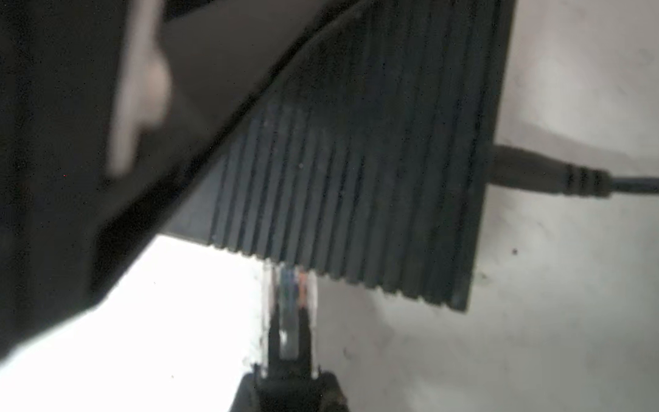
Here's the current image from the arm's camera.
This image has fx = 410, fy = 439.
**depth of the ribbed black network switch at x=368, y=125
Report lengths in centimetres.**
7.4 centimetres, roughly.

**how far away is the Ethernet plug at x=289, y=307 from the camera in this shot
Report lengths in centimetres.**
8.5 centimetres or so.

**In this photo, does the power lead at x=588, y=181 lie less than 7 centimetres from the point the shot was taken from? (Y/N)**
N

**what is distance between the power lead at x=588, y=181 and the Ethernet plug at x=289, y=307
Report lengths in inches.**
It comes to 2.5 inches.

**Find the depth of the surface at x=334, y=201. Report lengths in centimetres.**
Its depth is about 7.6 centimetres.

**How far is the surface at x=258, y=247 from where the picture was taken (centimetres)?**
Roughly 7.7 centimetres from the viewpoint.

